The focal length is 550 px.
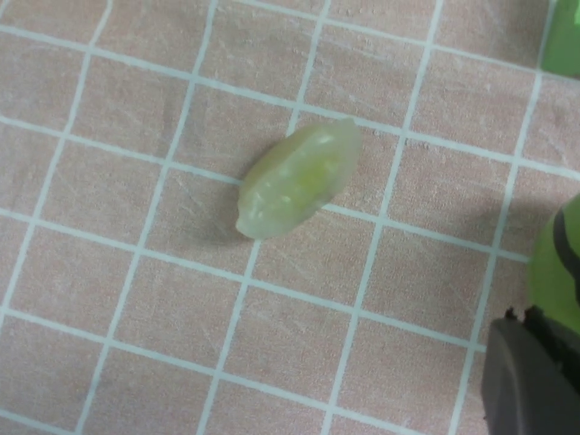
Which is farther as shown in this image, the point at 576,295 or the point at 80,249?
the point at 80,249

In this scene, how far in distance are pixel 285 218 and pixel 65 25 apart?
14.5 cm

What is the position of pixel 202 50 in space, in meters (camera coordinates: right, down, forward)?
(-0.041, -0.078, 0.258)

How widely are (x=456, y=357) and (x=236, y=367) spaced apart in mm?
92

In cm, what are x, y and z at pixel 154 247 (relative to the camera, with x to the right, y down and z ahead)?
(-6.0, 1.3, 24.5)

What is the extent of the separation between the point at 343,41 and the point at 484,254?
115mm

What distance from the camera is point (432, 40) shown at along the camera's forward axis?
0.251 metres

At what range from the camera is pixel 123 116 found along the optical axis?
25.6cm

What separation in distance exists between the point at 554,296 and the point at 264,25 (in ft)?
0.560

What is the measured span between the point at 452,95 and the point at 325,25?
0.066 m

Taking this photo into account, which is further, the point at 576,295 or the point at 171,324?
the point at 171,324

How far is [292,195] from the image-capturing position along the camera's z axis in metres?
0.224

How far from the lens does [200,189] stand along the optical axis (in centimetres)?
24.7

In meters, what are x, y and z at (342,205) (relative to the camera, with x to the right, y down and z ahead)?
(0.023, -0.005, 0.241)

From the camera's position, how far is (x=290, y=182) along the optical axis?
22.2cm

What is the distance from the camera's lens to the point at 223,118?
0.827ft

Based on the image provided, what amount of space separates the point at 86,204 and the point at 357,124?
0.128 m

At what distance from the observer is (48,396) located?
0.779ft

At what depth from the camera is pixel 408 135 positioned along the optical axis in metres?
0.244

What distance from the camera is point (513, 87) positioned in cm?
24.4
